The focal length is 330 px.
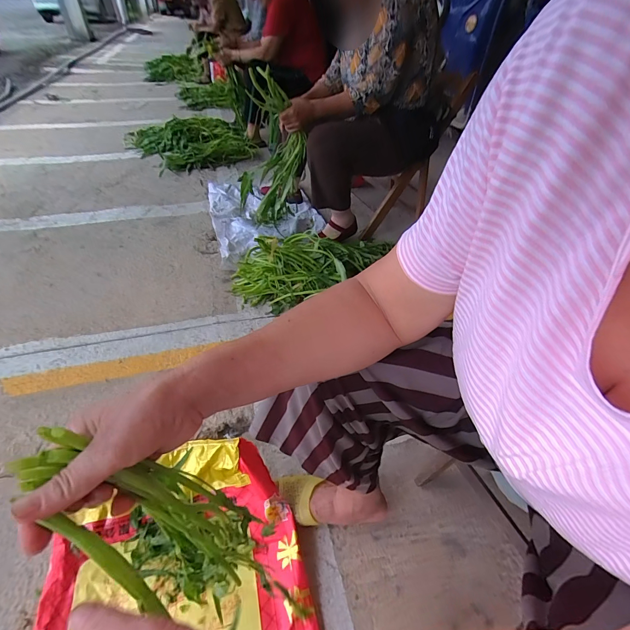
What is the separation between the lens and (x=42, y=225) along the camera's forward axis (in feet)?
4.861

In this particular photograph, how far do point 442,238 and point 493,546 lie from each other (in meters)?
0.700

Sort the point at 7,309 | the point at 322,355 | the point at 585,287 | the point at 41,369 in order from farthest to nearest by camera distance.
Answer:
the point at 7,309 > the point at 41,369 > the point at 322,355 > the point at 585,287

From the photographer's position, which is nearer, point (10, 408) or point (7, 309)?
point (10, 408)

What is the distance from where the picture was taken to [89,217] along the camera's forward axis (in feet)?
5.056

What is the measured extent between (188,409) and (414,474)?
64.6cm

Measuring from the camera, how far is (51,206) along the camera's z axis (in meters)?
1.633

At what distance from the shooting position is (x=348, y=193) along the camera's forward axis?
1.263 metres

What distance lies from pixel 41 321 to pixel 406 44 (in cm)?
140.1

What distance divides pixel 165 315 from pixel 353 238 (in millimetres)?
842

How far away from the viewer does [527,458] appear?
9.21 inches

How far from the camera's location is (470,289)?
10.43 inches

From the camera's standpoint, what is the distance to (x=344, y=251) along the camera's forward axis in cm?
111.5

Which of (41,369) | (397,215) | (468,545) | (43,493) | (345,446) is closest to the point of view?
(43,493)

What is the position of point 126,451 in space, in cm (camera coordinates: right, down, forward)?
(-13.2, 9.6, 23.2)

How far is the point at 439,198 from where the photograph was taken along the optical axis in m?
0.265

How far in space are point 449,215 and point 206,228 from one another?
1373mm

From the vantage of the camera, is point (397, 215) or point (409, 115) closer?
point (409, 115)

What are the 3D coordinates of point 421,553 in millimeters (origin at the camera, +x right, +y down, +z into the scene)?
(206, 462, 641)

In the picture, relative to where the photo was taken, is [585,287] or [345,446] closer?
[585,287]

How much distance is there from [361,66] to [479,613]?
1.459 meters

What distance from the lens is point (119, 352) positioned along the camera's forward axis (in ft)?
3.055

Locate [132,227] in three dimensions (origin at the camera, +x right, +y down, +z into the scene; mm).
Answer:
(-806, -384, 1458)
